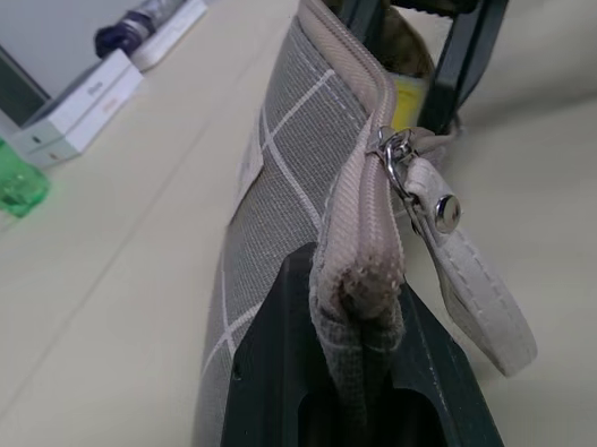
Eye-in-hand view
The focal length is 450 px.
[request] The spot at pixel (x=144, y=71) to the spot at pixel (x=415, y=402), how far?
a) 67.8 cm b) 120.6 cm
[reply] a
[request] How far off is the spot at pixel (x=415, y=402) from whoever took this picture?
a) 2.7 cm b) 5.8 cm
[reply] b
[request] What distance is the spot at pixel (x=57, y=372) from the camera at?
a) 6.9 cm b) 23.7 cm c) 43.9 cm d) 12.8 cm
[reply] b
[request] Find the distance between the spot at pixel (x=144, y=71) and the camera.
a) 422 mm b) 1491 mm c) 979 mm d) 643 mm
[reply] d
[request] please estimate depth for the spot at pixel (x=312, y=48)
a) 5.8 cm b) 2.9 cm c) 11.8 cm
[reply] c
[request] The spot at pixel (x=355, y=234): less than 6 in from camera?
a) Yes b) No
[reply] a
